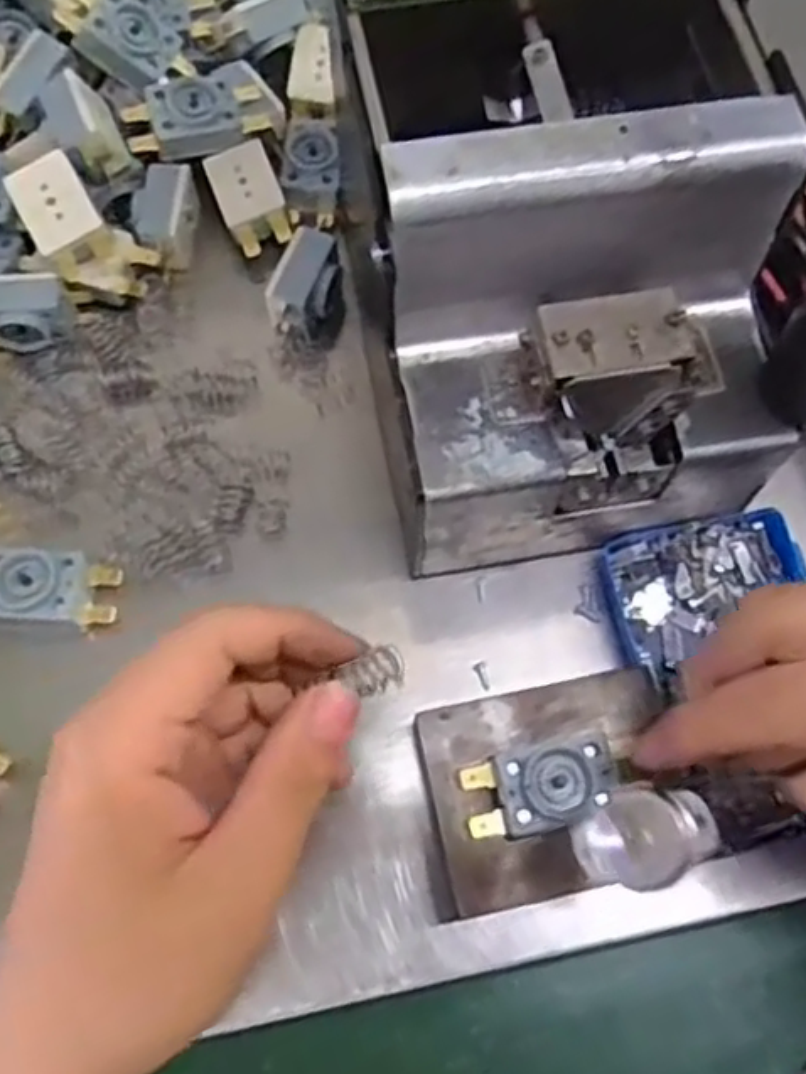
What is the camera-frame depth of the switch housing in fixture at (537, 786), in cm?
30.6
